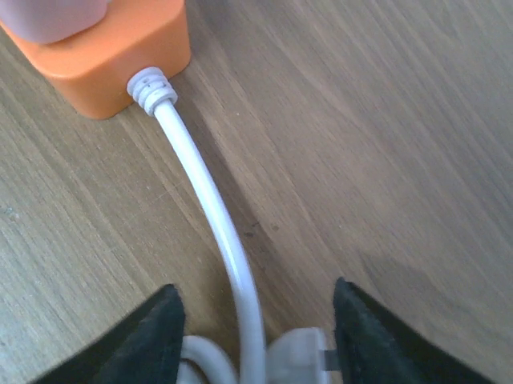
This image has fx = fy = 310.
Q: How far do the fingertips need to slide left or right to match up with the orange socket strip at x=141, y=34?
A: 3.4 cm left
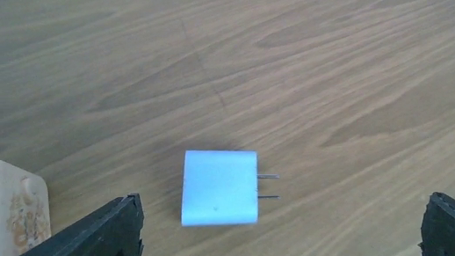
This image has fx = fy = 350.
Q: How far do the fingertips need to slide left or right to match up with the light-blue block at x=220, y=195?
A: 3.3 cm left
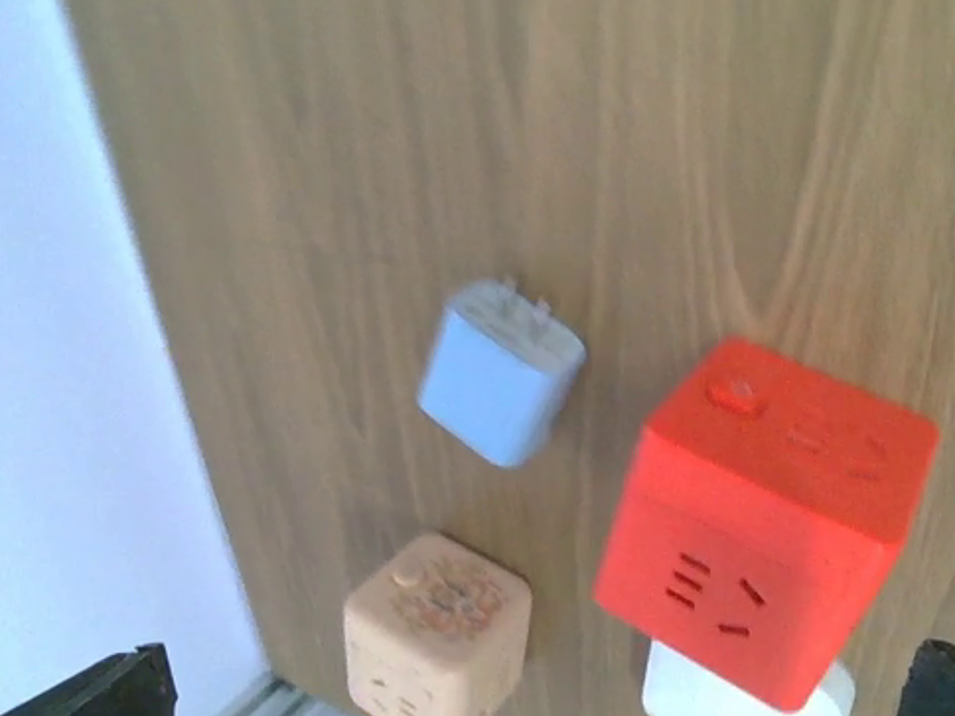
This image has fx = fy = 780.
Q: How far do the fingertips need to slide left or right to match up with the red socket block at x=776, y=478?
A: 5.3 cm right
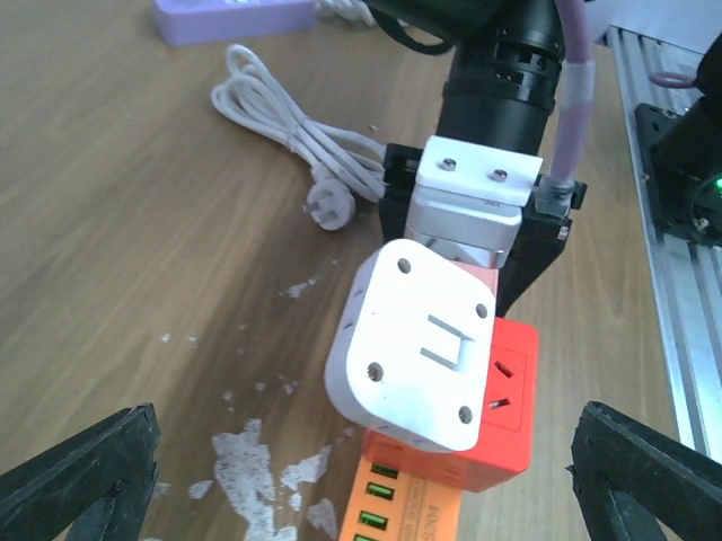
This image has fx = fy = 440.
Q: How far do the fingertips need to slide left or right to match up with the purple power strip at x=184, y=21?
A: 16.2 cm left
